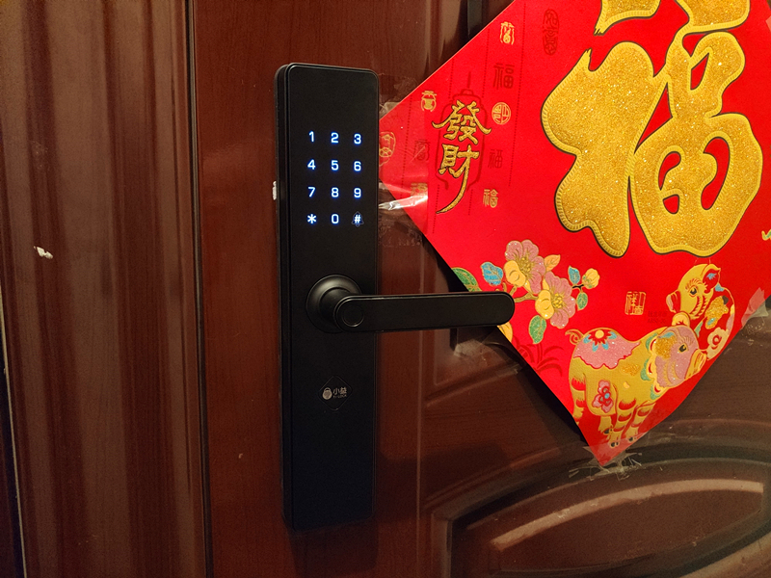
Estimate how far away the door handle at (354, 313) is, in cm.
42.8
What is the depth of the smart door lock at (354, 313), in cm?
42.8
